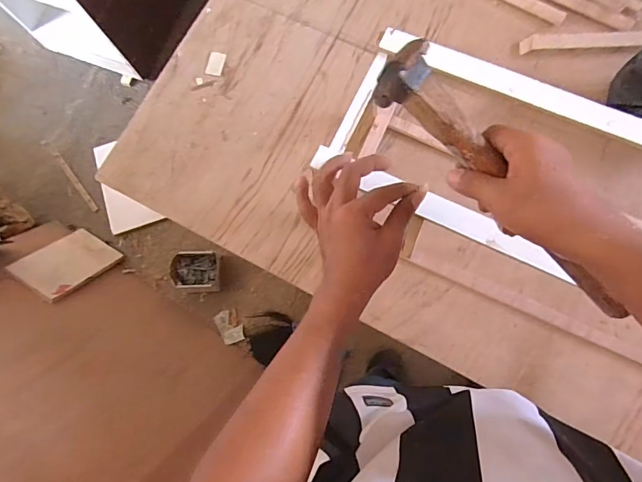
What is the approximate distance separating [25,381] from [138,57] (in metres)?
1.164

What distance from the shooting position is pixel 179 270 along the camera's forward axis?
1.520 metres

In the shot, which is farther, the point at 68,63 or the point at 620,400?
the point at 68,63

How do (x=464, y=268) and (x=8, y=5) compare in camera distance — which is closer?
(x=464, y=268)

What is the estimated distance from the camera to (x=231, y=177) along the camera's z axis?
0.784 meters

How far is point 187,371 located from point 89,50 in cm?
123.7

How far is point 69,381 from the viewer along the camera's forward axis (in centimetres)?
124.9

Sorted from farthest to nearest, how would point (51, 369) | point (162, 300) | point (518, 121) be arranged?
point (162, 300)
point (51, 369)
point (518, 121)

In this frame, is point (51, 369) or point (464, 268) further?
point (51, 369)

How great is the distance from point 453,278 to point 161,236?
1.236m

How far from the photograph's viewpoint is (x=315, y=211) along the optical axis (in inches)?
18.49

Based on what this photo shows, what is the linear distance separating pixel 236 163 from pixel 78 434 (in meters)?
0.830

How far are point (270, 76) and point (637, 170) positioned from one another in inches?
24.98

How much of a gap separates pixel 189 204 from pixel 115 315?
2.864 feet

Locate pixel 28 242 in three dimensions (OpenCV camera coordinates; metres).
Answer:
(-1.016, 0.008, 1.543)

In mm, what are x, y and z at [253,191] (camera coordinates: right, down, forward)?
(-115, -84, 756)

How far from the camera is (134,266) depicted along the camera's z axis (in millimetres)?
1569

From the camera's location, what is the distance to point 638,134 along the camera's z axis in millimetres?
478

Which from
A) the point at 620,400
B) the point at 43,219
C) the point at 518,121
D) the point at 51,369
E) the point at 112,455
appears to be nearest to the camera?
the point at 620,400

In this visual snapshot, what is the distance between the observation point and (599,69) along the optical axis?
0.728 m

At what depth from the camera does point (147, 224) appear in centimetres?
169.6

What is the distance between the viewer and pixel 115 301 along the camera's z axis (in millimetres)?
1477

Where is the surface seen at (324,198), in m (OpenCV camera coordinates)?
(0.004, -0.044, 0.456)
